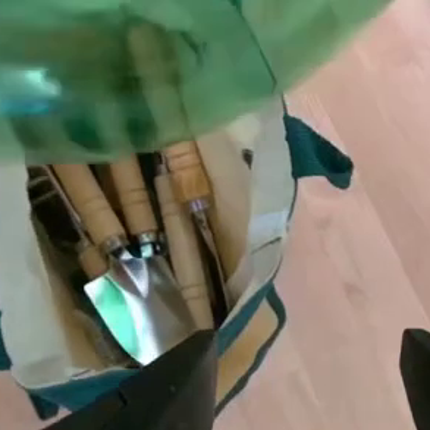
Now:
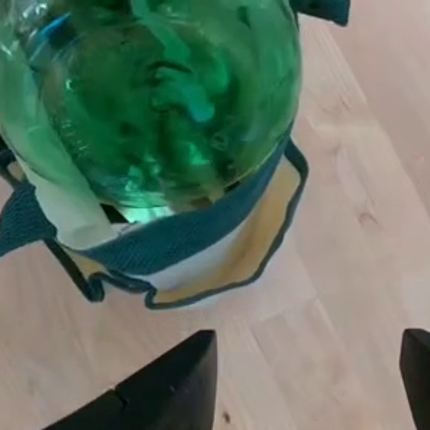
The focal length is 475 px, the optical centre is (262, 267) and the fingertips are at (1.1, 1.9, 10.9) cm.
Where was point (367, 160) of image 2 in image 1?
[355, 233]
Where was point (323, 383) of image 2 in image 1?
out of view
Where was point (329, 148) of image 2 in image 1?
[320, 223]
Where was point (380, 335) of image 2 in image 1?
[363, 407]
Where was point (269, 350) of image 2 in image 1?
[253, 422]
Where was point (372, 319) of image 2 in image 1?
[355, 389]
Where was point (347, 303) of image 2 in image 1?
[332, 374]
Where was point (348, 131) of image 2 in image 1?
[338, 204]
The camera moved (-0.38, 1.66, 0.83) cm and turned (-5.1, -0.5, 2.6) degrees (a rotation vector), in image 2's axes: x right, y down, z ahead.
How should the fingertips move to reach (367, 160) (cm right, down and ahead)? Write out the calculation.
Same point in image 1: (355, 233)
Lens distortion: small
Corrected for the turn = (355, 233) rotated by (5.1, 0.5, -2.6) degrees = (358, 186)
Shift in y = 186 - 160 = 26 px
Pixels from centre = 186 - 267 = -81 px
Depth = (focal length * move down - pixels from centre * move ahead) / shift = (475 * 1.66 - (-81) * 0.83) / 26 = (788.5 - (-67.23)) / 26 = 855.73 / 26 = 32.9 cm
Right of the camera = (x - centre x) * depth / focal length = (367 - 262) * 32.9 / 475 = 7.3 cm
Down from the camera = (y - centre y) * depth / focal length = (160 - 267) * 32.9 / 475 = -7.4 cm
From the fingertips = (right, down, depth) - fingertips = (7.3, -7.4, 32.9) - (1.1, 1.9, 10.9) = (6.2, -9.3, 22.0) cm
Is that point where the fingertips would close? no
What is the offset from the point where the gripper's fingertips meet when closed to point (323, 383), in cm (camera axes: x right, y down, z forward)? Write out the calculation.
Same point in image 1: out of view, so can't triangulate
Depth by eye ≈ 28.6 cm
Right of the camera = (x - centre x) * depth / focal length = (323 - 262) * 28.6 / 475 = 3.7 cm
Down from the camera = (y - centre y) * depth / focal length = (383 - 267) * 28.6 / 475 = 7.0 cm
From the fingertips = (right, down, depth) - fingertips = (3.7, 7.0, 28.6) - (1.1, 1.9, 10.9) = (2.6, 5.1, 17.7) cm
Is that point where the fingertips would close? no
